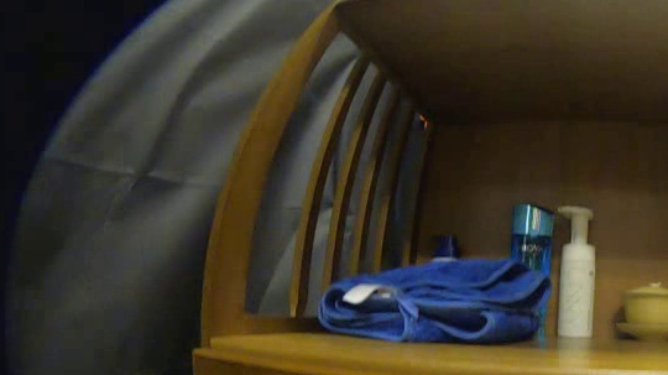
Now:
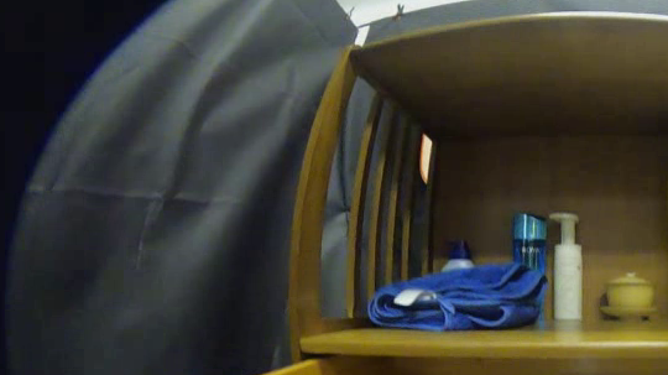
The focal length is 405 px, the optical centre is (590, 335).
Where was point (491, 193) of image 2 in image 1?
[491, 185]
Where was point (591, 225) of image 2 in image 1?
[608, 225]
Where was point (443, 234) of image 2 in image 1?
[430, 230]
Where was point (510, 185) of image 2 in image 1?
[513, 176]
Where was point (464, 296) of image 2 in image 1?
[434, 295]
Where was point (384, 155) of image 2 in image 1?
[360, 125]
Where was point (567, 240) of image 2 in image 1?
[578, 240]
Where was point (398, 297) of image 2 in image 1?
[350, 293]
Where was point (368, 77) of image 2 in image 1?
[352, 33]
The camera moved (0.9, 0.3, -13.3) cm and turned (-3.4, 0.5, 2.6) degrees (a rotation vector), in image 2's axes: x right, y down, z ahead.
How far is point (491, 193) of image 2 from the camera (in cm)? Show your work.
Match in image 1: (491, 185)
Lens distortion: too large to triangulate
Estimated depth ~ 68.3 cm
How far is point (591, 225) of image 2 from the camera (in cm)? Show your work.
Match in image 1: (608, 225)
Lens distortion: too large to triangulate
Estimated depth ~ 68.7 cm
